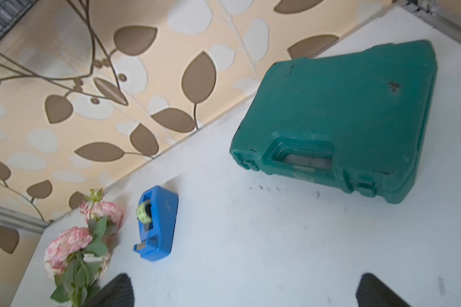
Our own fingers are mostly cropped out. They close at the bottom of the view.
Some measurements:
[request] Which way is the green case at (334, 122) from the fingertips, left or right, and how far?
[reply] 10.9 centimetres to the right
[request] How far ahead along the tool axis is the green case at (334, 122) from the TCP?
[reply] 20.7 centimetres
